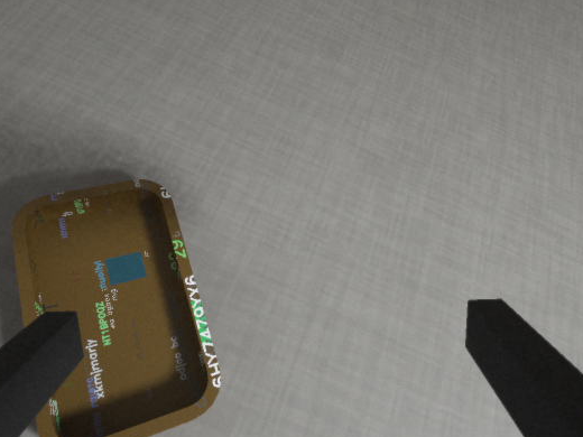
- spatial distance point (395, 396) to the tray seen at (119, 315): 126 mm
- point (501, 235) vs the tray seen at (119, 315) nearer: the tray seen at (119, 315)
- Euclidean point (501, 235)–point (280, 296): 136 mm
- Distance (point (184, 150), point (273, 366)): 115 mm
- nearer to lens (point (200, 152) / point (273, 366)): point (273, 366)
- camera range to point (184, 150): 239 mm
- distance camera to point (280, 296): 219 mm
